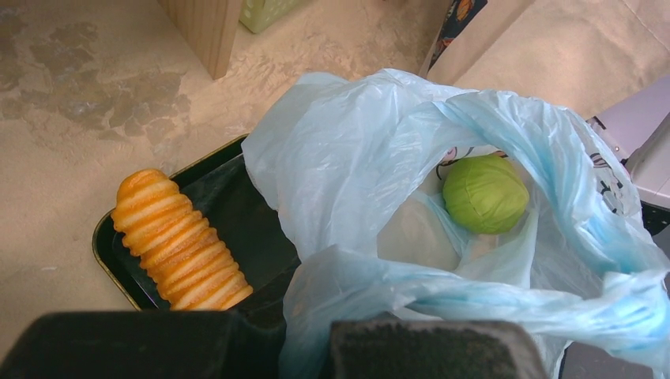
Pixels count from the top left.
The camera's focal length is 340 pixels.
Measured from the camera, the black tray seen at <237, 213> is 33.0 cm away.
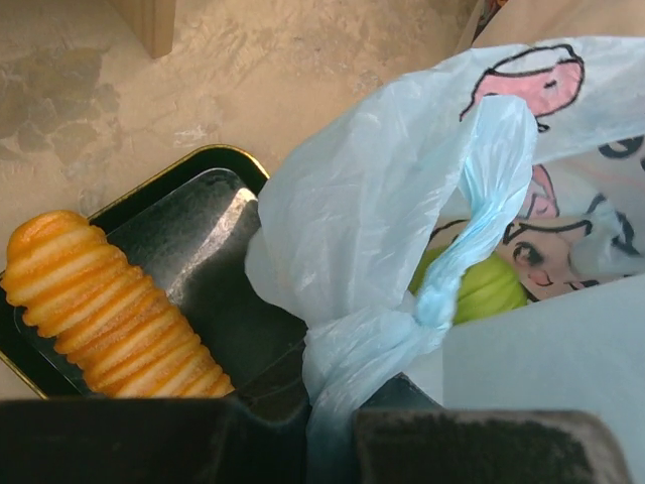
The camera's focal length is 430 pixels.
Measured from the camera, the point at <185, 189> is 31.0 cm away.
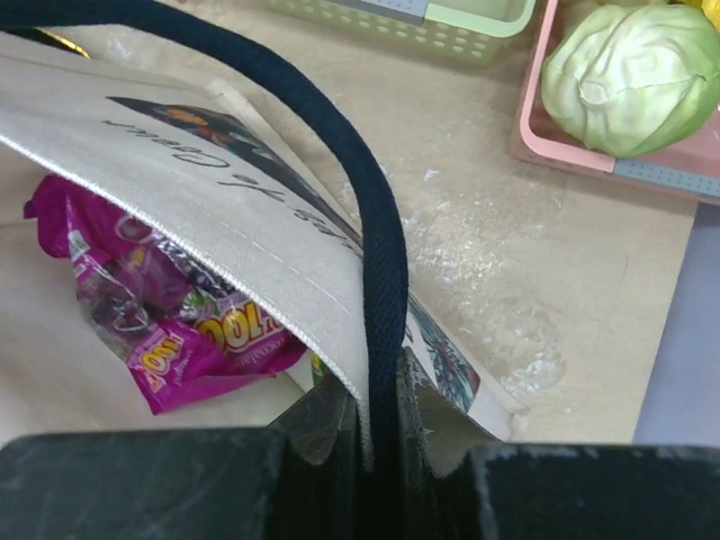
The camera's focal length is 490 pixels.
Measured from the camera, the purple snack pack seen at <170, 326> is 30.2 cm away.
